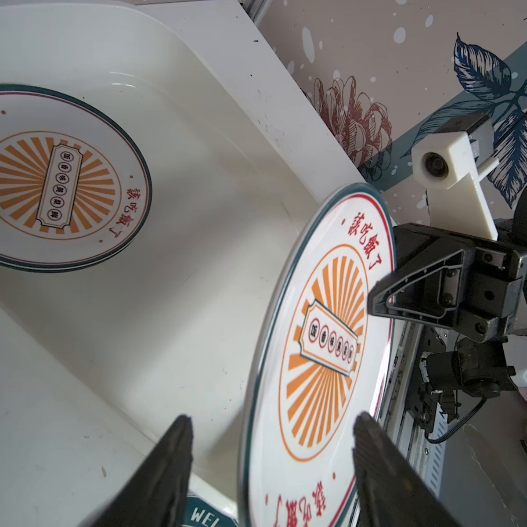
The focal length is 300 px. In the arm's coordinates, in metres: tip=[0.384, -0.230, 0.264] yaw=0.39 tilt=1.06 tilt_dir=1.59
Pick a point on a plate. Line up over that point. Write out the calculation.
Plate: at (30, 176)
Where the gripper would land: (252, 428)
Offset right in the picture ≈ -0.127 m
Offset up in the picture ≈ 0.195 m
Picture right, in the arm's axes = (cos(yaw), sin(yaw)) = (cos(0.39), sin(0.39)) = (0.925, 0.380)
Picture up, in the arm's axes = (-sin(yaw), cos(yaw)) = (-0.380, 0.925)
Move = offset right × picture right + offset up × picture up = -0.127 × (0.925, 0.380) + 0.195 × (-0.380, 0.925) = (-0.192, 0.132) m
Target = tip + move = (0.384, -0.230) + (-0.192, 0.132) = (0.192, -0.098) m
Distance to move = √((-0.192)² + 0.132²) = 0.233 m
Already lined up (within 0.02 m)? 0.233 ≥ 0.02, so no
